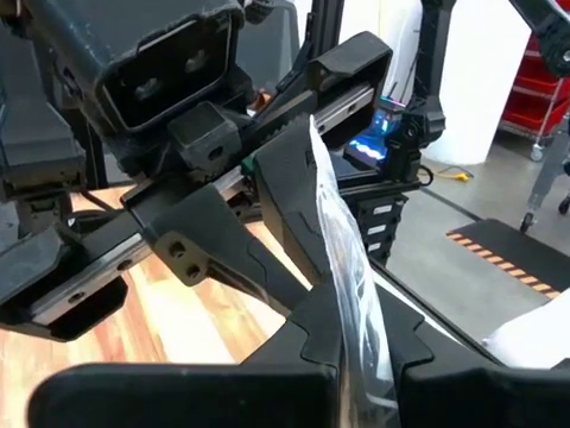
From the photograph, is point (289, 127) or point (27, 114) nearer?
point (289, 127)

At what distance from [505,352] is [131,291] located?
54.4 cm

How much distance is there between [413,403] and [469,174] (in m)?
3.315

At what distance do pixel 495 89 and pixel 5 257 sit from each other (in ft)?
11.381

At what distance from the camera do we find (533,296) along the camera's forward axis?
65.70 inches

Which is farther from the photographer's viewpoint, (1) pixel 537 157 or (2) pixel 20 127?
(1) pixel 537 157

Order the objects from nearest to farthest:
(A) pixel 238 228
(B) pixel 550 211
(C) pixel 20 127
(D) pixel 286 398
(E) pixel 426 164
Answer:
1. (D) pixel 286 398
2. (A) pixel 238 228
3. (C) pixel 20 127
4. (B) pixel 550 211
5. (E) pixel 426 164

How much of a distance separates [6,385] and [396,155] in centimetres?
65.4

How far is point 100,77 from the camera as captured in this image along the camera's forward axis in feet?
0.368

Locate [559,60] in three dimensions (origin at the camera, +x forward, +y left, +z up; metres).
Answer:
(0.521, -0.384, 0.215)

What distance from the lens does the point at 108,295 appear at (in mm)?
175

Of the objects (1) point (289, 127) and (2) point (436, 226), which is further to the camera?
(2) point (436, 226)

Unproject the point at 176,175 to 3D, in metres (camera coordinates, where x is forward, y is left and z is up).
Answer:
(0.152, 0.042, 0.015)

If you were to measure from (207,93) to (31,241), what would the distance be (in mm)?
81

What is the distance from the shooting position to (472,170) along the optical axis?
10.185ft

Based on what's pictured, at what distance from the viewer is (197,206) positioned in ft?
0.453

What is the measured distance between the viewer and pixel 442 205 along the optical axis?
2.457 meters

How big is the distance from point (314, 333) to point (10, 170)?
0.441 m

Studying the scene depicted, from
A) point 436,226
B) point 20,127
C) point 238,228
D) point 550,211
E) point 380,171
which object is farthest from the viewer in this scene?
point 550,211

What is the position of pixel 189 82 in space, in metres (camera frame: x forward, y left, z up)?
(0.140, 0.034, 0.047)

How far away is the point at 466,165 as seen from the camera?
3.186 m

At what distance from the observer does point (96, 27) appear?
0.108 m

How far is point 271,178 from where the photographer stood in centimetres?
14.6
